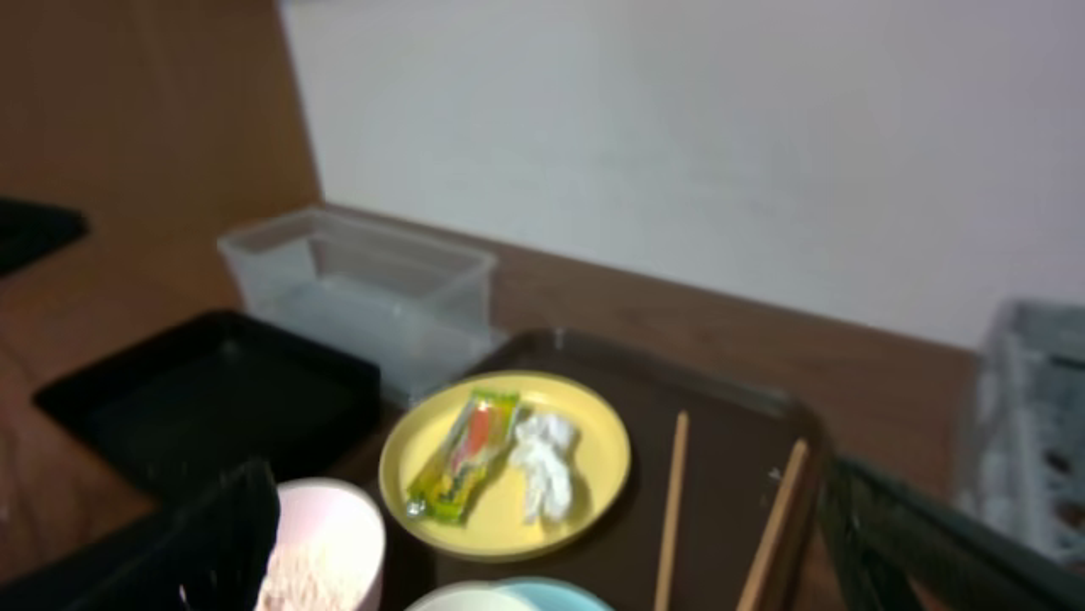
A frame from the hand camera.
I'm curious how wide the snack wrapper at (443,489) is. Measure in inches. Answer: About 2 in.
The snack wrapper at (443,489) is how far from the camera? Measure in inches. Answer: 16 in from the camera.
